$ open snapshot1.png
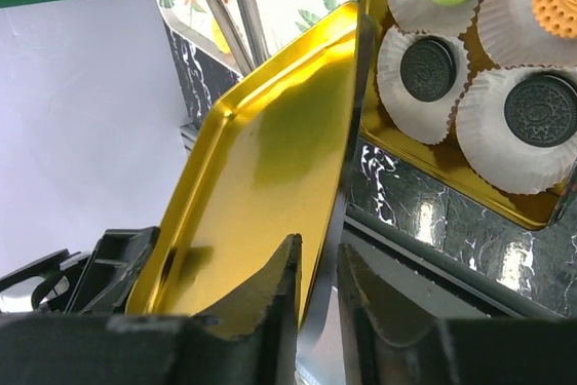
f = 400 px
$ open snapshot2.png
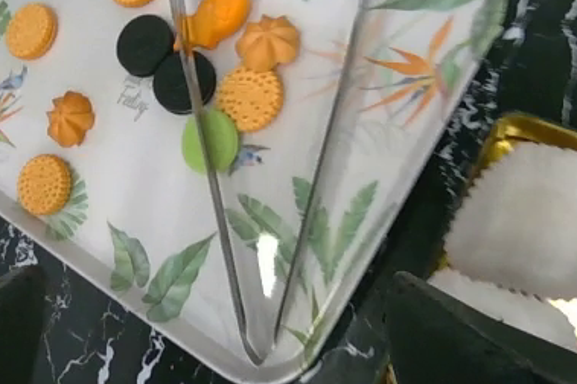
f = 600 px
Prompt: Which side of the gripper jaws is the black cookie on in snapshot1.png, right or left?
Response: right

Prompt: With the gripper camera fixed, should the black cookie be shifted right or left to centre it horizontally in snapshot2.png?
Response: right

